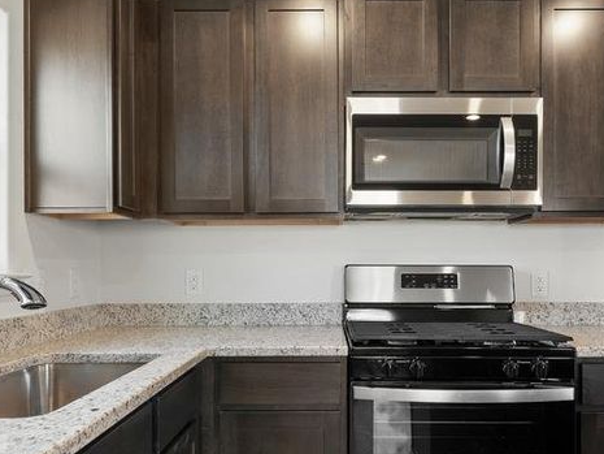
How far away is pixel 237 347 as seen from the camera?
206 cm

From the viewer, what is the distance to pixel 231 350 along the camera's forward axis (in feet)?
6.73

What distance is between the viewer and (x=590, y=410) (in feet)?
6.56

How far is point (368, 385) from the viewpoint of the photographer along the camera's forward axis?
1.99 m

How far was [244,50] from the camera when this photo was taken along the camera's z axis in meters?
2.48

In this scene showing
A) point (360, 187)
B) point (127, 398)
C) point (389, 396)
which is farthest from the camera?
point (360, 187)

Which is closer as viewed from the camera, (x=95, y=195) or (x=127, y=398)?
(x=127, y=398)

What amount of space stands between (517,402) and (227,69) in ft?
5.66

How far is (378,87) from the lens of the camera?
7.86 ft

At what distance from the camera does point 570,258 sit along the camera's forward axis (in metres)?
2.70

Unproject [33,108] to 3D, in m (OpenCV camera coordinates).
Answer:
(-0.99, -0.43, 2.23)

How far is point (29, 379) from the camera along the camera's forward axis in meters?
1.80

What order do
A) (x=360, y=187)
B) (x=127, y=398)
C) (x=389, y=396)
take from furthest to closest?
(x=360, y=187)
(x=389, y=396)
(x=127, y=398)

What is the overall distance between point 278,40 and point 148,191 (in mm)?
821

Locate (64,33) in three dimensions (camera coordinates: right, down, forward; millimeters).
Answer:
(-870, -705, 2247)

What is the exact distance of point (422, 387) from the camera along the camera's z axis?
197cm

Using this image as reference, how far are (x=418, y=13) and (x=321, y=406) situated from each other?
1.59m

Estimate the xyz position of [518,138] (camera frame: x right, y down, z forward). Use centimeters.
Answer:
(87, -35, 233)

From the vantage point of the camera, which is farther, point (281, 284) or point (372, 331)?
point (281, 284)

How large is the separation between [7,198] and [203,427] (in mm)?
1048

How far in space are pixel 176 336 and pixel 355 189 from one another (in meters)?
0.93

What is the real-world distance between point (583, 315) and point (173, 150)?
2004mm

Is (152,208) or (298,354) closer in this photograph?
(298,354)
